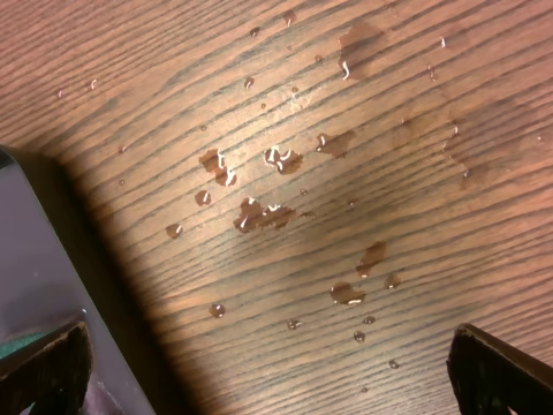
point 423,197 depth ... 21 cm
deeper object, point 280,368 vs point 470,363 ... point 280,368
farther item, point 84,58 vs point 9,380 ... point 84,58
